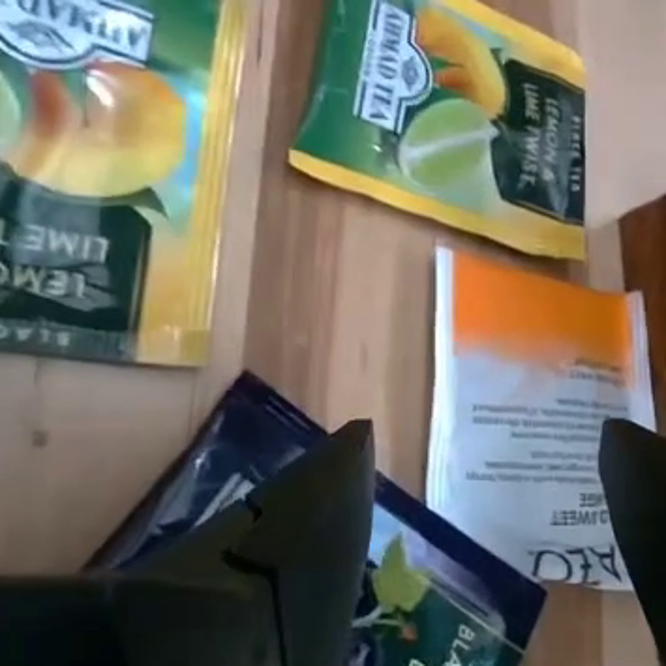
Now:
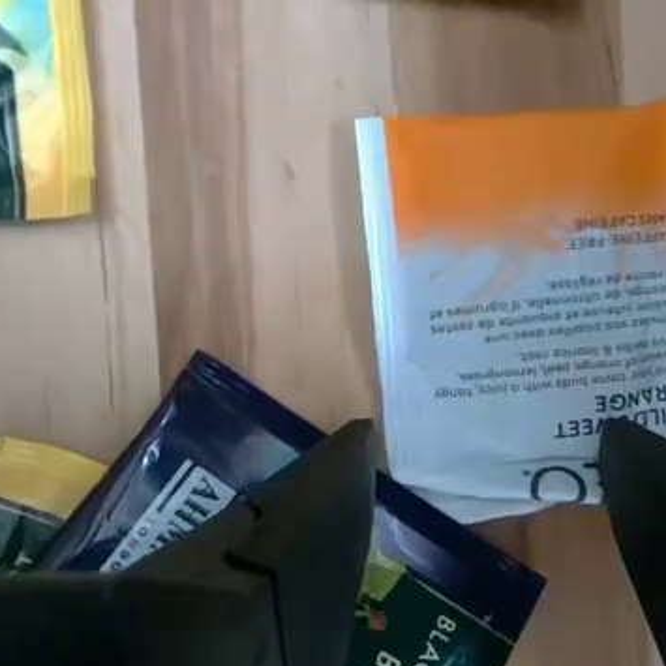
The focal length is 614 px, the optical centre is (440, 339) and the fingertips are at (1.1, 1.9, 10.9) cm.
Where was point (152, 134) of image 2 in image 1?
[258, 305]
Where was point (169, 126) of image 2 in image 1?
[273, 301]
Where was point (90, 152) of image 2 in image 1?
[209, 311]
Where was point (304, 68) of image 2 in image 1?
[384, 273]
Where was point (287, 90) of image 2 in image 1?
[370, 288]
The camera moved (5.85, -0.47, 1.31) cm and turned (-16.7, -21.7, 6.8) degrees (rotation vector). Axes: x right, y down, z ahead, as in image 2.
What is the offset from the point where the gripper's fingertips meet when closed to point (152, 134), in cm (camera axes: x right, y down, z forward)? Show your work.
Match in image 1: (258, 305)
Lens distortion: small
Without the rotation = (258, 305) rotated by (16.7, 21.7, -6.8) degrees = (480, 129)
Disparity in x = 480 − 152 = 328 px
Pixels from centre = 480 − 440 = 40 px
Depth = (focal length × move right − pixels from centre × move ahead) ÷ disparity = (614 × 5.85 − 40 × 1.31) ÷ 328 = (3591.9 − 52.4) ÷ 328 = 3539.5 ÷ 328 = 10.8 cm
Right of the camera = (x − centre x) × depth ÷ focal length = (152 − 440) × 10.8 ÷ 614 = -5.1 cm
Down from the camera = (y − centre y) × depth ÷ focal length = (134 − 339) × 10.8 ÷ 614 = -3.6 cm
Offset = (right, down, depth) − fingertips = (-5.1, -3.6, 10.8) − (1.1, 1.9, 10.9) = (-6.2, -5.5, -0.1) cm
If I closed now, would that point be between the fingertips? no
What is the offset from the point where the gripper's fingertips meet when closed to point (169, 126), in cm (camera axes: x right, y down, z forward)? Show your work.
Match in image 1: (273, 301)
Lens distortion: small
Without the rotation = (273, 301) rotated by (16.7, 21.7, -6.8) degrees = (494, 122)
Disparity in x = 494 − 169 = 325 px
Pixels from centre = 494 − 440 = 54 px
Depth = (focal length × move right − pixels from centre × move ahead) ÷ disparity = (614 × 5.85 − 54 × 1.31) ÷ 325 = (3591.9 − 70.74) ÷ 325 = 3521.16 ÷ 325 = 10.8 cm
Right of the camera = (x − centre x) × depth ÷ focal length = (169 − 440) × 10.8 ÷ 614 = -4.8 cm
Down from the camera = (y − centre y) × depth ÷ focal length = (126 − 339) × 10.8 ÷ 614 = -3.7 cm
Offset = (right, down, depth) − fingertips = (-4.8, -3.7, 10.8) − (1.1, 1.9, 10.9) = (-5.9, -5.6, -0.1) cm
If I closed now, would that point be between the fingertips? no
